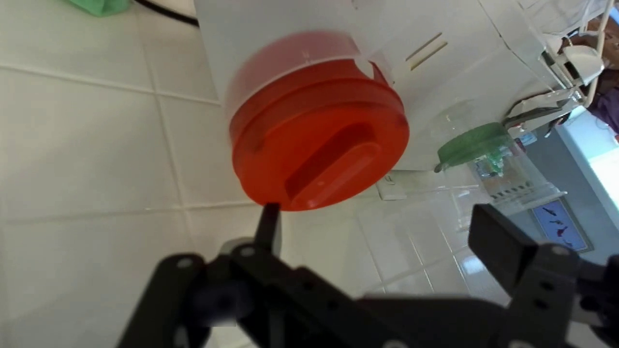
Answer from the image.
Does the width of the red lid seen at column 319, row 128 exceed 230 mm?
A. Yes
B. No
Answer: B. No
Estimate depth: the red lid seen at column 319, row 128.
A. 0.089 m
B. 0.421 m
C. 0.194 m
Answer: C. 0.194 m
